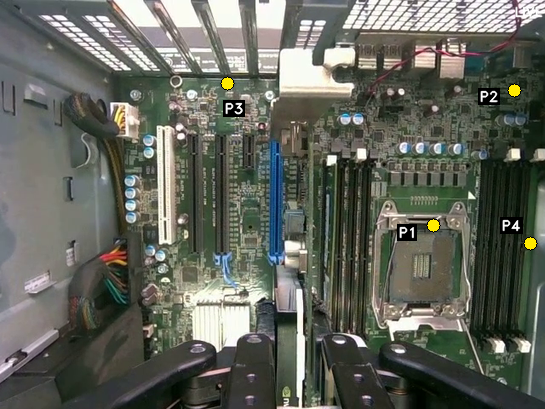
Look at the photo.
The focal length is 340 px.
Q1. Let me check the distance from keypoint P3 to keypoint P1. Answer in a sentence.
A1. That's roughly 192 millimeters.

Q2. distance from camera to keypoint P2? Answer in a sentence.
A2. I'd estimate 255 millimeters.

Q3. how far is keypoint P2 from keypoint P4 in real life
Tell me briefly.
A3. Roughly 121 millimeters.

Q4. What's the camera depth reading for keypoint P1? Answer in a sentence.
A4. I'd estimate 262 millimeters.

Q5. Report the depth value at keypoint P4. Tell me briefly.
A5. Estimated at 267 millimeters.

